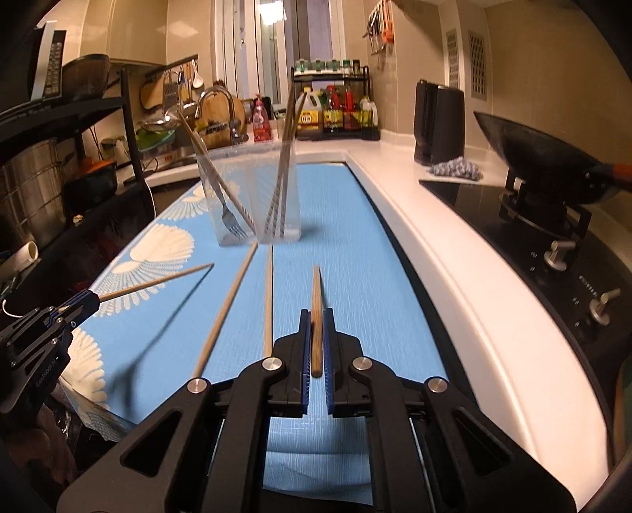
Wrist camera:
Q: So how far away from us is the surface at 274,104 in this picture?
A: approx. 124.4 centimeters
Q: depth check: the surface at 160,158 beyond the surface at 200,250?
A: yes
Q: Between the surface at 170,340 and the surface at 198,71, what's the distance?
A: approx. 151.2 centimeters
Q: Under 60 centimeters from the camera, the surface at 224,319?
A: yes
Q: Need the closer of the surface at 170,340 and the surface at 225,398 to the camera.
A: the surface at 225,398
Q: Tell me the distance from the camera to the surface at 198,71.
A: approx. 98.4 centimeters
